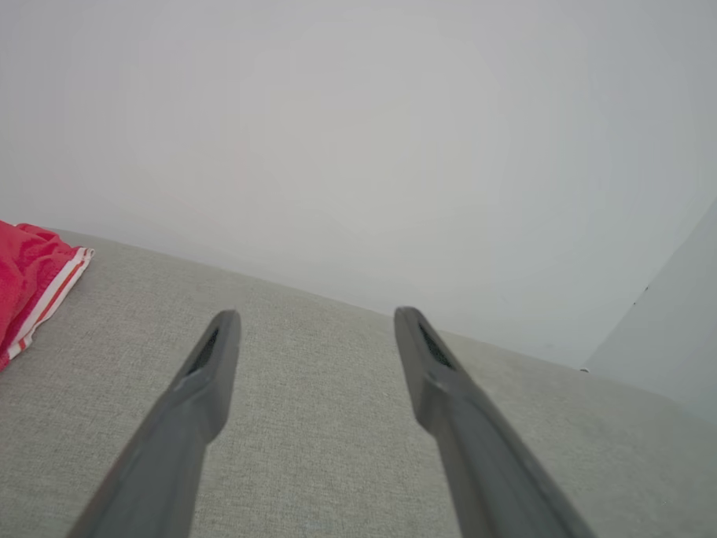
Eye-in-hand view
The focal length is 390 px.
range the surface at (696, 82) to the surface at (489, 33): 13.7in.
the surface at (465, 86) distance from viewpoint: 21.6in.
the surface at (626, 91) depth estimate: 23.4in.
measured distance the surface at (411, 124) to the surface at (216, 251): 13.6in.
